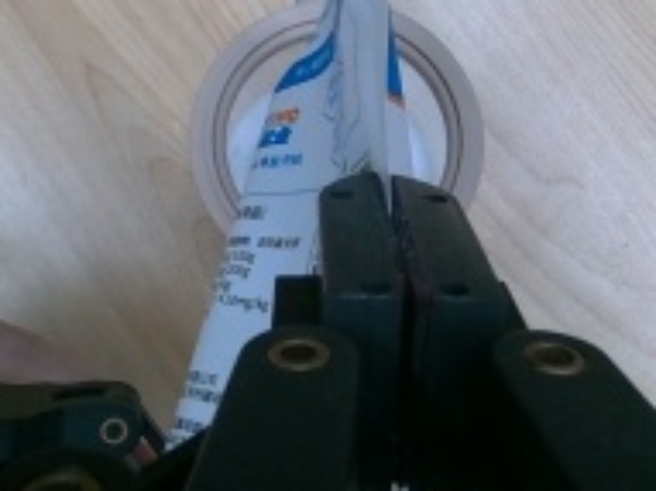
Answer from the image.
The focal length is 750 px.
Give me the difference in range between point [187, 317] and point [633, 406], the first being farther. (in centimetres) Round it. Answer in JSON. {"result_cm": 22}
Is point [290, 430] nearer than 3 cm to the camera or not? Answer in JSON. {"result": false}
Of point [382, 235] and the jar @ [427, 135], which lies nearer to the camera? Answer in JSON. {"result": "point [382, 235]"}
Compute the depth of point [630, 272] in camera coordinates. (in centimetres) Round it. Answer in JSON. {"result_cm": 29}
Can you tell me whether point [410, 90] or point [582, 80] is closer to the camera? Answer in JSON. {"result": "point [410, 90]"}
